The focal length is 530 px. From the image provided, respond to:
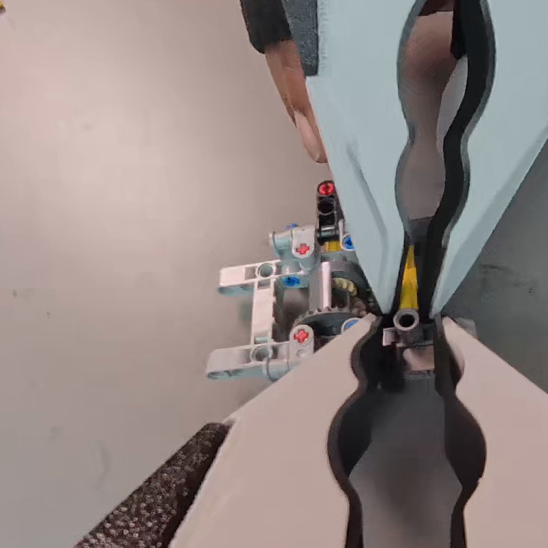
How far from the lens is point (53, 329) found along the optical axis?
220 millimetres

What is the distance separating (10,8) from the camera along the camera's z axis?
12.52 inches

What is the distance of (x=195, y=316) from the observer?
0.686 feet

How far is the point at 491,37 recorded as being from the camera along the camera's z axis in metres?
0.13

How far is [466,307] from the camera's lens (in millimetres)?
183

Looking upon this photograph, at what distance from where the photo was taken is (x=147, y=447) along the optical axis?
18.7cm

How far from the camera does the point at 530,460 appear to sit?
7.6 cm

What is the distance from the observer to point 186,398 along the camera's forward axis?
0.633 feet

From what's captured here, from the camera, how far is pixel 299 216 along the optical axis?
221mm
